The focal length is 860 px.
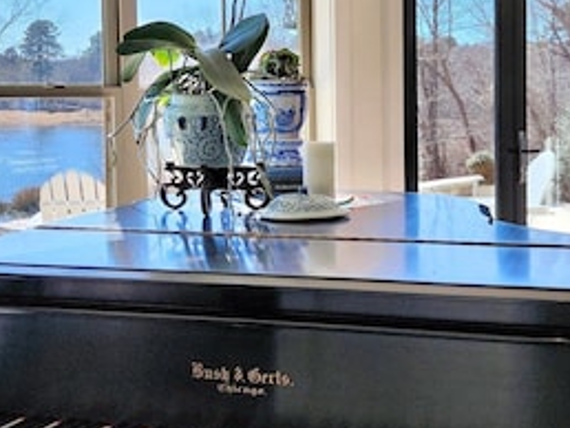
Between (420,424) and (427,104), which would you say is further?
(427,104)

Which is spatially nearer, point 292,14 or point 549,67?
point 292,14

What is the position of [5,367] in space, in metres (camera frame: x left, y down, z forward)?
(0.48, 0.26, 1.54)

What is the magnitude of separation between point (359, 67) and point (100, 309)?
2.30 m

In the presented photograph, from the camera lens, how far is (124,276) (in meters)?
1.46

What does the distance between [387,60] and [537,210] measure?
1.50m

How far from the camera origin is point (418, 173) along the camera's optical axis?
396cm

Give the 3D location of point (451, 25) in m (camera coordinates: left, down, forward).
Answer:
(-0.81, -0.91, 4.05)

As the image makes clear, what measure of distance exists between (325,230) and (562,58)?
3.29m

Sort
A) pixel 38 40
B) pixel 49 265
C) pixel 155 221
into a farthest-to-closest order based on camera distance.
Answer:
1. pixel 38 40
2. pixel 155 221
3. pixel 49 265

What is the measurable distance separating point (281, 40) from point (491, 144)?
4.74 ft

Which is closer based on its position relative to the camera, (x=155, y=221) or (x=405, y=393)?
(x=405, y=393)

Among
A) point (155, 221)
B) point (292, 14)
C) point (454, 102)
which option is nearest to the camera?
point (155, 221)

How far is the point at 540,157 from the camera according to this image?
4592 millimetres

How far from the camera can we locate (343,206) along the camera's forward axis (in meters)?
2.24

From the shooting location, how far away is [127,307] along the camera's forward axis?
146 centimetres

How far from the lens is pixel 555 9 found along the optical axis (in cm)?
460

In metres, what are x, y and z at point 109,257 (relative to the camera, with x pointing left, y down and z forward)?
(0.32, 0.08, 1.61)

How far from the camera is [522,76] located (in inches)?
174

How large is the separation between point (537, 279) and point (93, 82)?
1.91 meters

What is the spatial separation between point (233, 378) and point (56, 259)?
43cm

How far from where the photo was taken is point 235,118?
188cm

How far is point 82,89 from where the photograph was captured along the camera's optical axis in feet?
9.19
